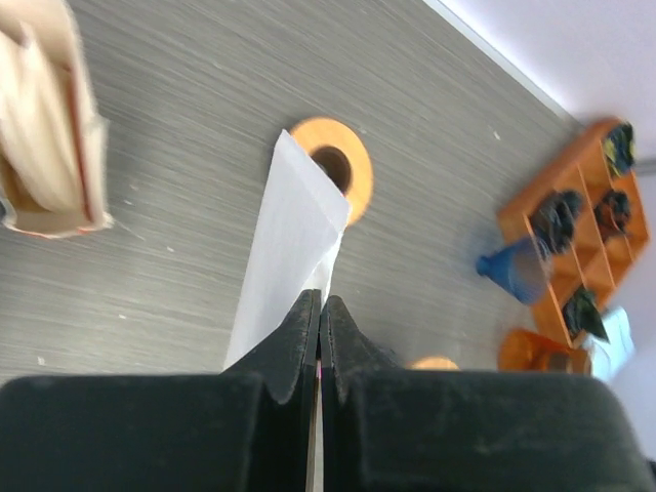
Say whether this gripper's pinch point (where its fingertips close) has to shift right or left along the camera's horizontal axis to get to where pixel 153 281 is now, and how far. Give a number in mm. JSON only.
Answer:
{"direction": "left", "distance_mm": 157}

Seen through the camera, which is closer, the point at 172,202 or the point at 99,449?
the point at 99,449

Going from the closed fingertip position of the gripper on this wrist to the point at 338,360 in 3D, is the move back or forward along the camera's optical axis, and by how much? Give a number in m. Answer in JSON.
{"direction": "back", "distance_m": 0.063}

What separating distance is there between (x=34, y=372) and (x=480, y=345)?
0.562m

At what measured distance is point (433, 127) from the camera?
1.981ft

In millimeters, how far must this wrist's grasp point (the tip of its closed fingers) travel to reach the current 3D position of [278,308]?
42

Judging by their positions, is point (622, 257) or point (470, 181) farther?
point (622, 257)

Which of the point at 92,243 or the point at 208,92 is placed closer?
the point at 92,243

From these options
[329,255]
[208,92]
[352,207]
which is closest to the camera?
[329,255]

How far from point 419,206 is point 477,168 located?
13.2 centimetres

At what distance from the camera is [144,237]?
402mm

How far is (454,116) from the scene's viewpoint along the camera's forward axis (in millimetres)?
628

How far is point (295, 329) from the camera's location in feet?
0.342

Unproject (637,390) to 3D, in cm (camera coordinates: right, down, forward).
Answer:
(57.4, 26.7, 81.8)

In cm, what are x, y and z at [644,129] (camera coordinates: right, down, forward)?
(58.1, -21.4, 81.2)

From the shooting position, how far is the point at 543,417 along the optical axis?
0.107 ft

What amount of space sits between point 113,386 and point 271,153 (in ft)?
1.486

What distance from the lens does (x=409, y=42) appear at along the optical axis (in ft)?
1.901

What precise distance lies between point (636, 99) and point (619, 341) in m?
0.414

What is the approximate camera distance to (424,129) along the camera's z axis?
23.45 inches

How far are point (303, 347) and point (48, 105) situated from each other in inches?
10.00

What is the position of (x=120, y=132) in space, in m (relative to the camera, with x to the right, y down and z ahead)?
(-0.184, -0.100, 0.390)

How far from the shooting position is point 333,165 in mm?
496

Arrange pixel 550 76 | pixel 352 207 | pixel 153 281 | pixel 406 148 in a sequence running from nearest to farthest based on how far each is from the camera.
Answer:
pixel 153 281 < pixel 352 207 < pixel 406 148 < pixel 550 76

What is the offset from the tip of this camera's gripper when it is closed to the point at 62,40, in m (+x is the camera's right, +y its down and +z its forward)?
(-0.157, -0.143, 0.115)

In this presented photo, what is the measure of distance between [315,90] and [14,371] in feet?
1.293

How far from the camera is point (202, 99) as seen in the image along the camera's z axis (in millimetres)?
430
